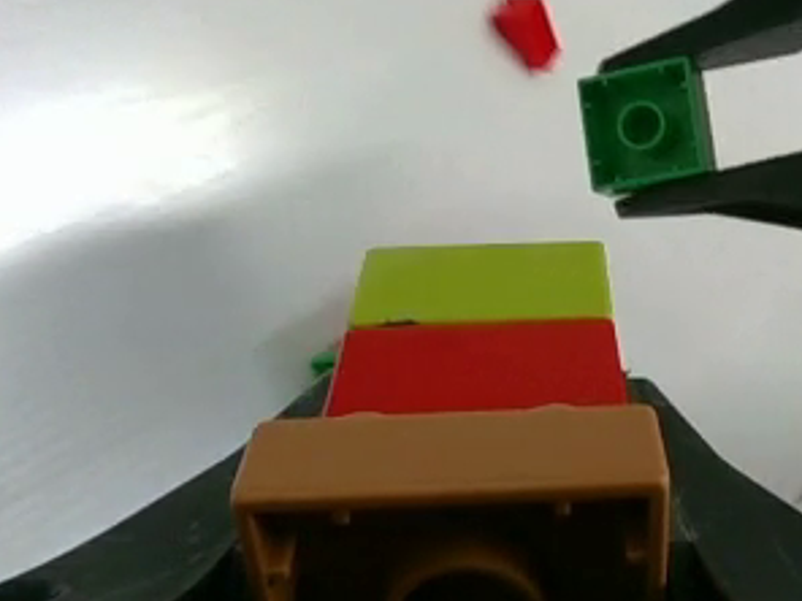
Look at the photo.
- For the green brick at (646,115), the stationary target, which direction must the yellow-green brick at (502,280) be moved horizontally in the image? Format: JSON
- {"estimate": "right"}
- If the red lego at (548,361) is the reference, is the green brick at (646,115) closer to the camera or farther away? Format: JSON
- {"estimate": "farther"}
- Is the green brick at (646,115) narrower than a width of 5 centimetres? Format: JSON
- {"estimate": true}
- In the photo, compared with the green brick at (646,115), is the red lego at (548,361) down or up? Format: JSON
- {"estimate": "down"}
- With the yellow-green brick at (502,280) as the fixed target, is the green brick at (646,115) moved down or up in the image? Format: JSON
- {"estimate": "down"}
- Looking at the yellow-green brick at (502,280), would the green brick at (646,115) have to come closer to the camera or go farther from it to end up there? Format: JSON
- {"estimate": "closer"}
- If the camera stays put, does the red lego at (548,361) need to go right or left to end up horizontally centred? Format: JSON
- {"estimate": "left"}
